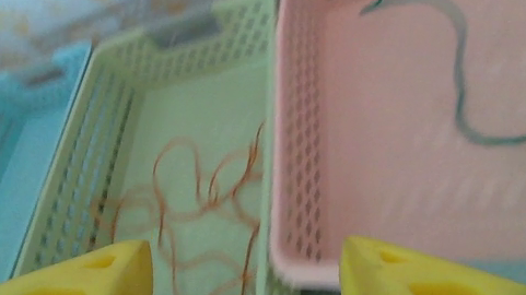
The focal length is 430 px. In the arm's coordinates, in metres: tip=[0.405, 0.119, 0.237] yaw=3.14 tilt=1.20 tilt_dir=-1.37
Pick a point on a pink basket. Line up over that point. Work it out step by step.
Pink basket: pixel (375, 160)
Going straight down, the gripper lands: below the image
Offset right in the image ≈ 0.004 m
Offset up in the image ≈ 0.138 m
Image right, in the arm's axes = (cos(yaw), sin(yaw)) = (cos(3.14), sin(3.14)) = (-1.000, 0.002)
Image up, in the arm's axes = (-sin(yaw), cos(yaw)) = (-0.002, -1.000)
Move = offset right * image right + offset up * image up = 0.004 * (-1.000, 0.002) + 0.138 * (-0.002, -1.000) = (-0.004, -0.138) m
Goal = tip + move = (0.405, 0.119) + (-0.004, -0.138) = (0.401, -0.019) m
Distance to move = sqrt((-0.004)^2 + (-0.138)^2) = 0.138 m
Already lined up (within 0.02 m)? 0.138 >= 0.02, so no
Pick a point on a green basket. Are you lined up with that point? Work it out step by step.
Green basket: pixel (190, 77)
Going straight down, the gripper lands: below the image
Offset right in the image ≈ -0.167 m
Offset up in the image ≈ 0.284 m
Image right, in the arm's axes = (cos(yaw), sin(yaw)) = (cos(3.14), sin(3.14)) = (-1.000, 0.002)
Image up, in the arm's axes = (-sin(yaw), cos(yaw)) = (-0.002, -1.000)
Move = offset right * image right + offset up * image up = -0.167 * (-1.000, 0.002) + 0.284 * (-0.002, -1.000) = (0.166, -0.284) m
Goal = tip + move = (0.405, 0.119) + (0.166, -0.284) = (0.571, -0.165) m
Distance to move = sqrt(0.166^2 + (-0.284)^2) = 0.329 m
Lined up (within 0.02 m)? 0.329 >= 0.02, so no
